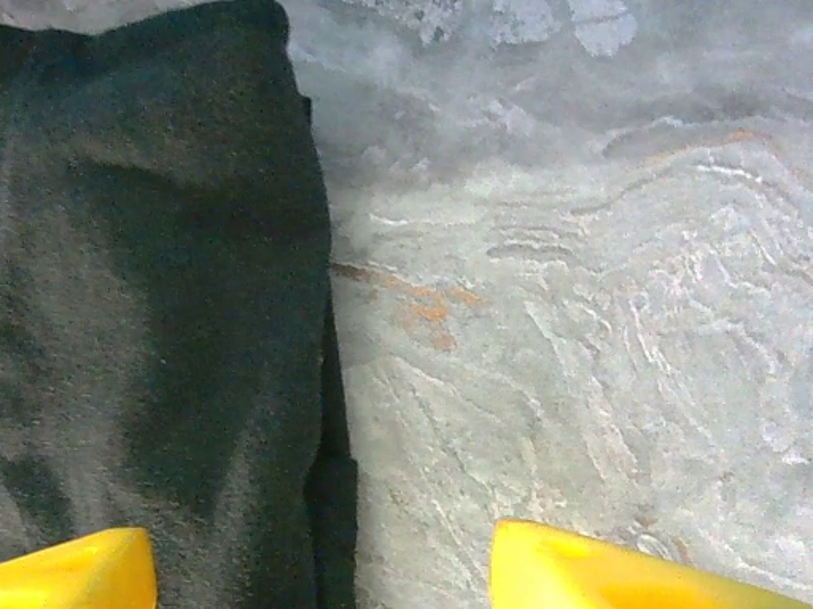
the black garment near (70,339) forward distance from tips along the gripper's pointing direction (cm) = 4.8
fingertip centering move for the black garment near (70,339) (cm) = 5.3 to the left / 1.2 up
